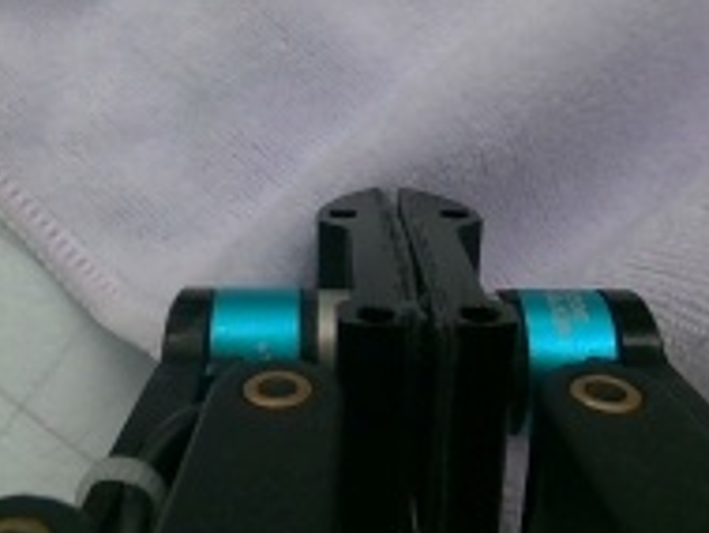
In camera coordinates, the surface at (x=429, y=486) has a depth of 3 inches.
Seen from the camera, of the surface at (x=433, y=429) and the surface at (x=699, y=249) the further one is the surface at (x=699, y=249).
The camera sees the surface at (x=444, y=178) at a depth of 5 inches.
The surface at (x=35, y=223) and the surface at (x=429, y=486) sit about 3 inches from each other.
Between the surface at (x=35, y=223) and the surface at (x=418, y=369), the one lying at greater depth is the surface at (x=35, y=223).
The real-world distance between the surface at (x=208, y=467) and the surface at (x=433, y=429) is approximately 1 inch.
